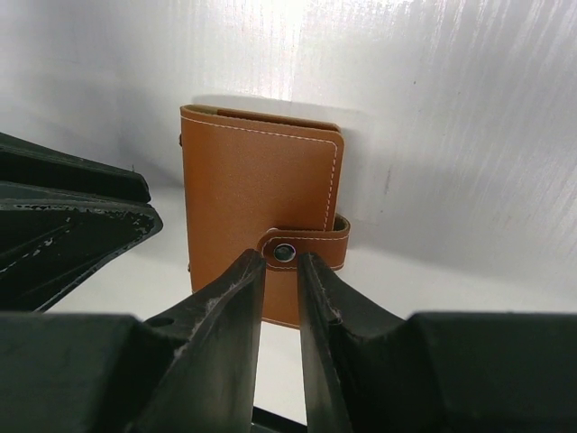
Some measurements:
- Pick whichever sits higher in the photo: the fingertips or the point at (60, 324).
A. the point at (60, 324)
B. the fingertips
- B
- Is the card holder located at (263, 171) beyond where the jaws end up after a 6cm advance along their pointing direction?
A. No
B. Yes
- A
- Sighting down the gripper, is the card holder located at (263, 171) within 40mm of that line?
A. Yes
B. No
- A
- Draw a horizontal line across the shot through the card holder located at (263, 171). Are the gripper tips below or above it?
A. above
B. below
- B
